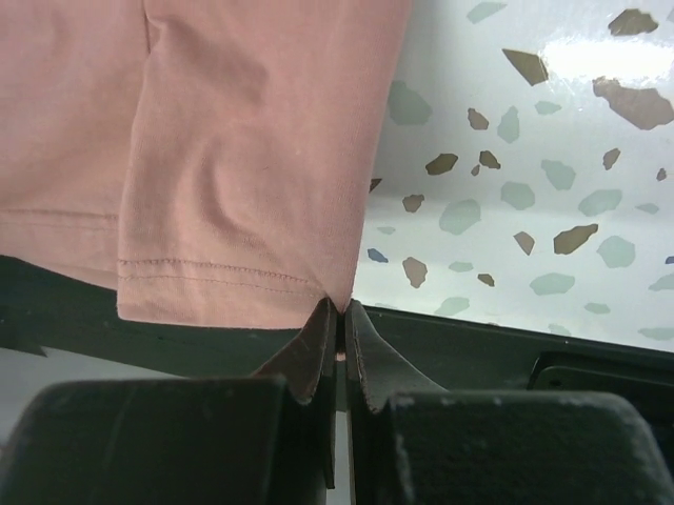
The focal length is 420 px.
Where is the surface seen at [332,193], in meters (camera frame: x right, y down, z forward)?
(-0.005, -0.024, 0.149)

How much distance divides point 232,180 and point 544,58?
12.3 centimetres

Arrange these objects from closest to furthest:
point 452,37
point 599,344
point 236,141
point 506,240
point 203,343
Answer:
point 452,37
point 236,141
point 506,240
point 599,344
point 203,343

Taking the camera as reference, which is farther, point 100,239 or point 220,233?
point 100,239

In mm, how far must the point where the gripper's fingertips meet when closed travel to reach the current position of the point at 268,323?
39

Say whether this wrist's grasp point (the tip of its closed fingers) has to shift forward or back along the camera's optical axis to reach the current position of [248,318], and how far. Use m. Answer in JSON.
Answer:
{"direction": "forward", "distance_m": 0.024}

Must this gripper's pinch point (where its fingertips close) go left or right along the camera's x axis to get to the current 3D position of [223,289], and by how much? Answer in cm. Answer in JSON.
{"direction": "left", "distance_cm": 4.9}

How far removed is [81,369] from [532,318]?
0.387m

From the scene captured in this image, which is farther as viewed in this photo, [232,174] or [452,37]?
[232,174]

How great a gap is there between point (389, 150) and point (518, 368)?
0.494 ft

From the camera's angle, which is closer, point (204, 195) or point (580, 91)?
point (580, 91)

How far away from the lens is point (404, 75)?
0.155 metres

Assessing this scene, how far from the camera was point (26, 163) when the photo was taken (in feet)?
0.659

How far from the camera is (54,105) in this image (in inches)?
7.27

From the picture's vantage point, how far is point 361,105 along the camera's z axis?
0.469ft

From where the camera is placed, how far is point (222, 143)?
0.545 feet

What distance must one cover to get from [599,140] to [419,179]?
0.069 m

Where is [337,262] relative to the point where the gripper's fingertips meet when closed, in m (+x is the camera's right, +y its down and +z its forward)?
(-0.001, -0.017, 0.002)

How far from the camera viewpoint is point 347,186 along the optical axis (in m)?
0.148

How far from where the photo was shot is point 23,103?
0.627ft

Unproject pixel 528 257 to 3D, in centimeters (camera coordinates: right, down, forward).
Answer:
(8.6, -0.1, 19.4)

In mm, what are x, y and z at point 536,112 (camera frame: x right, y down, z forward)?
(71, -55, 152)

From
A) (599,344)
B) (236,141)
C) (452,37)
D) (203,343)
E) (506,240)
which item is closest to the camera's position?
(452,37)

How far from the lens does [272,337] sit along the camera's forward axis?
0.276 m

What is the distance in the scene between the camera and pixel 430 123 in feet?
0.540

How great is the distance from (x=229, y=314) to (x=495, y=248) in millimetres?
125

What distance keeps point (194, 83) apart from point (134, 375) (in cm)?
28.8
